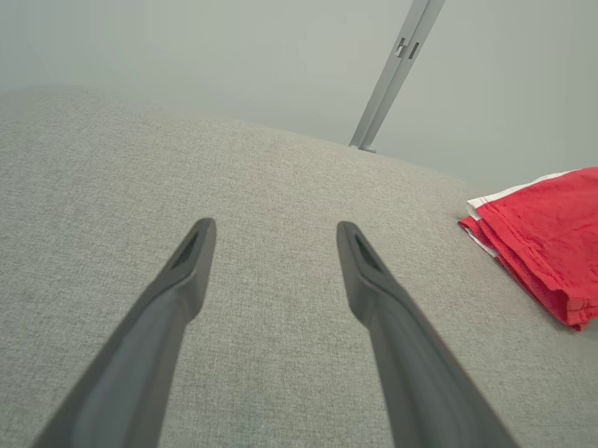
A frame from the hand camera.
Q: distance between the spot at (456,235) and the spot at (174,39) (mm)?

612 millimetres.

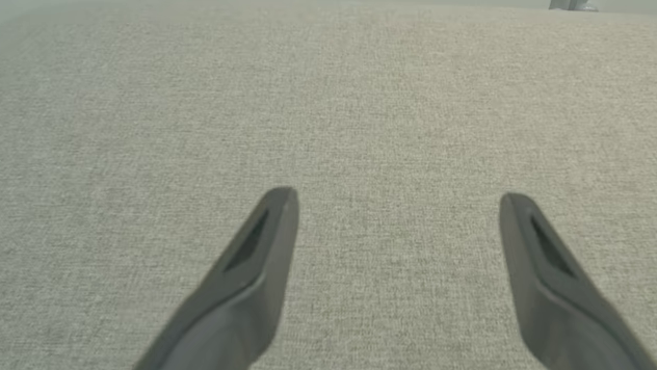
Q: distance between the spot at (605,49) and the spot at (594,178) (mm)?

153 millimetres.

